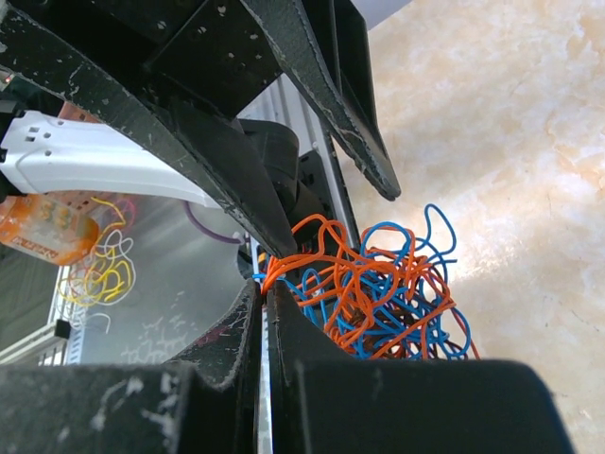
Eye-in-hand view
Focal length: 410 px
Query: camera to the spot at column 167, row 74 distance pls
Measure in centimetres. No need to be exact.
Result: 16 cm
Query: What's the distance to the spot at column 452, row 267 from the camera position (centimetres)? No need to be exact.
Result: 36 cm
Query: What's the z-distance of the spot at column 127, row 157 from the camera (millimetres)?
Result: 346 mm
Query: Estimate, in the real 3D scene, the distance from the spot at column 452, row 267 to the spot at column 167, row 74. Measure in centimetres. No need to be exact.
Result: 29 cm
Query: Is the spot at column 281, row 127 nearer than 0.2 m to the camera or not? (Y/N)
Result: N
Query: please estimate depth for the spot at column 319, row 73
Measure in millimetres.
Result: 122 mm
